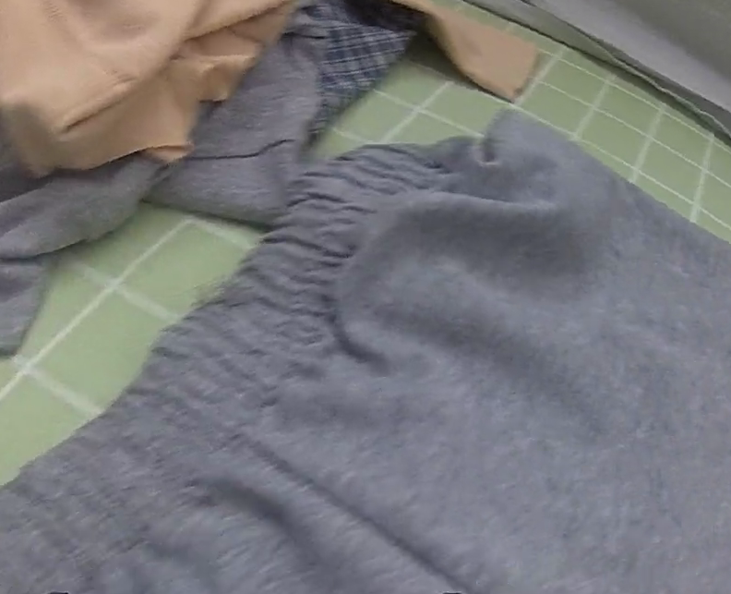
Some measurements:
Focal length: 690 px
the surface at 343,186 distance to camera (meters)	0.263
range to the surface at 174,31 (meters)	0.244
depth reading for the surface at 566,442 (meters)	0.226
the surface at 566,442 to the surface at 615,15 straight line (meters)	0.345
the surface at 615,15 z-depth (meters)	0.437
